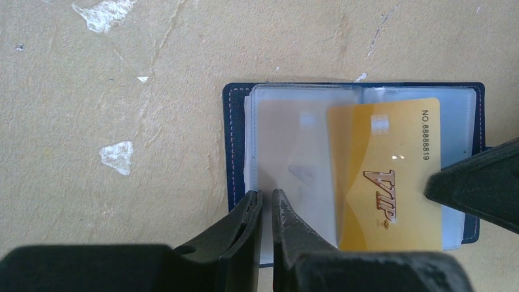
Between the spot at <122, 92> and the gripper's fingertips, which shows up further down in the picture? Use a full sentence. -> The gripper's fingertips are further down in the picture.
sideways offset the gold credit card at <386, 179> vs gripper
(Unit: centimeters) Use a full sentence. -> With respect to the gripper tips, the lateral displacement of the gold credit card at <386, 179> is 6.1 cm right.
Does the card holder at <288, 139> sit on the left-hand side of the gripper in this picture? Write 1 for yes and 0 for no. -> 0
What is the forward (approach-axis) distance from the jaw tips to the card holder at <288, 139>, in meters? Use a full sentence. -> In the gripper's forward direction, the gap from the tips to the card holder at <288, 139> measures 0.021 m.
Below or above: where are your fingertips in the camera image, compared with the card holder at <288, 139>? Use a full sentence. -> In the camera image, the fingertips are below the card holder at <288, 139>.
